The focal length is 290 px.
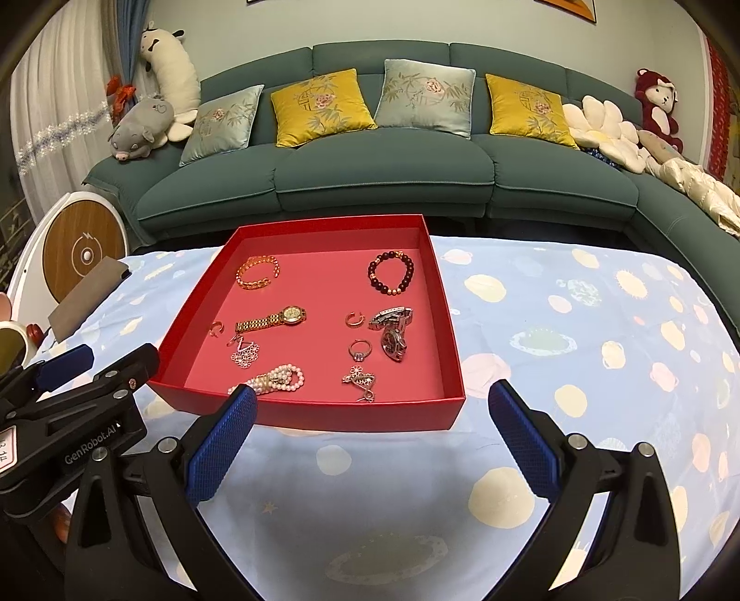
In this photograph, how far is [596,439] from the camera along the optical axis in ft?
0.501

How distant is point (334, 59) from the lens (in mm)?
1046

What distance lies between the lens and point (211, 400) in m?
0.168

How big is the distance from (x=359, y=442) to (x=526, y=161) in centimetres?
95.4

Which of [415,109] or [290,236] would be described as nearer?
[290,236]

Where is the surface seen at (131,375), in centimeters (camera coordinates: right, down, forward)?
(-11.6, 3.7, 9.9)

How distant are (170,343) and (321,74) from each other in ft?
4.873

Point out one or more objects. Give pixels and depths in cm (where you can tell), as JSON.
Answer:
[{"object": "gold watch", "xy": [273, 318], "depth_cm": 27.2}, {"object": "shallow red box", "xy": [323, 414], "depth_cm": 16.7}, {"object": "pearl bracelet", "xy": [277, 378]}, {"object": "dark bead bracelet", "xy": [391, 272]}, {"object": "gold bangle", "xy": [257, 273]}, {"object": "silver watch", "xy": [393, 333], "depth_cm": 23.0}]

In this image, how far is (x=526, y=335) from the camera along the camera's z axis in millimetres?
241

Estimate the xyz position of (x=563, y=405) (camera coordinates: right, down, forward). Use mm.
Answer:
(159, 87, 183)

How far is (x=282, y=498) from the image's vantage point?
15.1 cm

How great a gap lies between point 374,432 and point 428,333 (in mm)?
105

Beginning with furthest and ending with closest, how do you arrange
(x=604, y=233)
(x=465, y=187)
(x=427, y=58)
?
1. (x=427, y=58)
2. (x=604, y=233)
3. (x=465, y=187)

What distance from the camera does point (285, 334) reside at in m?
0.264

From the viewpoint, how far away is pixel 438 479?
15.8 cm

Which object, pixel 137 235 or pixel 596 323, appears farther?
pixel 137 235

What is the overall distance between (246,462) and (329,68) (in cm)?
157.6

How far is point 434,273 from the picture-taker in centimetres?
25.2
